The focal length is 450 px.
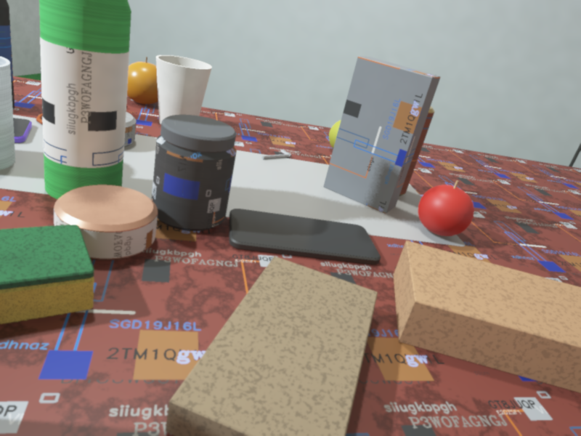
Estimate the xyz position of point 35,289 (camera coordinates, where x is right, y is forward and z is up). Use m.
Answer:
(-0.167, 0.296, -0.047)

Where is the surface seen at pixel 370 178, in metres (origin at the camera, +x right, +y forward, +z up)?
(0.106, 0.602, 0.053)

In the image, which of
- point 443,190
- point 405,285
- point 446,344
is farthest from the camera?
point 443,190

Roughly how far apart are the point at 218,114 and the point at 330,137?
0.757 feet

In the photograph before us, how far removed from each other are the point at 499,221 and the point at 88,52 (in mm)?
583

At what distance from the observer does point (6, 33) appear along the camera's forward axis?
60.6 centimetres

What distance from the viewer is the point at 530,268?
0.550 meters

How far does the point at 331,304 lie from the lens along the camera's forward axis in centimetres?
35.2

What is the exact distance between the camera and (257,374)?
27.2cm

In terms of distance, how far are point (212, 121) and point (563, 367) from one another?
380mm

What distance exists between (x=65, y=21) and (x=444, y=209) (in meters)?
0.438

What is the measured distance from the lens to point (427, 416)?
0.305m

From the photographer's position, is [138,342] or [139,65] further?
[139,65]

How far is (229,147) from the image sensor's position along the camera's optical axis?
0.436 meters

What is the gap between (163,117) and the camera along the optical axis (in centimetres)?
73.1

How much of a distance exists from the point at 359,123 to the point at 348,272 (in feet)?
0.746

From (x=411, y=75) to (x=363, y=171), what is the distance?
13.4 cm

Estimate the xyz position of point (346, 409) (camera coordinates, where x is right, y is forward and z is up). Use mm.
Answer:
(33, 263, -112)

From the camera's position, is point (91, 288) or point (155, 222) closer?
point (91, 288)

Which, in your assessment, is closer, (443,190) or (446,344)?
(446,344)

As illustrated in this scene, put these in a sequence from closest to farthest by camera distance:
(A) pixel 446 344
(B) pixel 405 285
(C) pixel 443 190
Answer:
(A) pixel 446 344 < (B) pixel 405 285 < (C) pixel 443 190

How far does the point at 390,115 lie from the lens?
1.853 feet

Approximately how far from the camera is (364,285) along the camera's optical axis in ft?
1.430
